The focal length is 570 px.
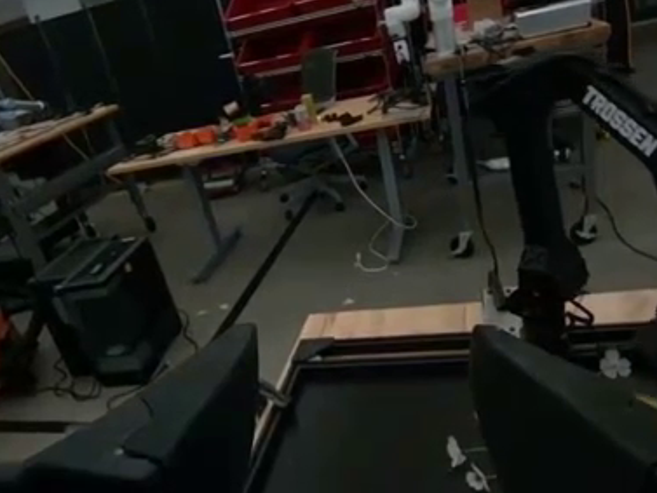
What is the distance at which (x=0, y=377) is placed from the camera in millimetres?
2622

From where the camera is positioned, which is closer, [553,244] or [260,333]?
[553,244]

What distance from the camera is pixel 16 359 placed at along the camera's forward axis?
2.674 metres

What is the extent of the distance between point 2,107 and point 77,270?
7.734ft

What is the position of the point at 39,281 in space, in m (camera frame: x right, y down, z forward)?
(-1.309, 0.158, 2.516)

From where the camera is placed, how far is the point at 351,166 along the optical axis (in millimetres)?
4130

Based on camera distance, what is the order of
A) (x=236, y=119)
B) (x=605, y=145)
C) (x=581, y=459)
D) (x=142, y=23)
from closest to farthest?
(x=581, y=459)
(x=236, y=119)
(x=605, y=145)
(x=142, y=23)

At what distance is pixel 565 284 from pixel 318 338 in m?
0.410

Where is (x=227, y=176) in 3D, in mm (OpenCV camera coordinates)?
(-932, -639, 5195)

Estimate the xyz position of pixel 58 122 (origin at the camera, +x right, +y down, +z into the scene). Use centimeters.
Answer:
(-189.5, -86.7, 392.1)

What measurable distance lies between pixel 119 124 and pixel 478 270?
10.385ft

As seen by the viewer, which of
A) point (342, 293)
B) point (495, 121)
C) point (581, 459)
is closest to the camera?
point (581, 459)

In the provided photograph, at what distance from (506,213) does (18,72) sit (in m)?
4.447

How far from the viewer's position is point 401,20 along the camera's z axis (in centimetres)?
257.6

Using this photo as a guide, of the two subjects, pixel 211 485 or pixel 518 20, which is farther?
pixel 518 20

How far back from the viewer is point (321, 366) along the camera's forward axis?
88.0 centimetres

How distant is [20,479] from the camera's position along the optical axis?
0.035 meters

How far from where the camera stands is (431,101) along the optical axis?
2804 millimetres

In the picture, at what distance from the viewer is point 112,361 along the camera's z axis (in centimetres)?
259.6

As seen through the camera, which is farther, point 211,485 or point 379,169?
point 379,169

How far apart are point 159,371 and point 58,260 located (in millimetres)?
749

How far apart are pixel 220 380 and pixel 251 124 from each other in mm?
3257

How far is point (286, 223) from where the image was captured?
4.000 m
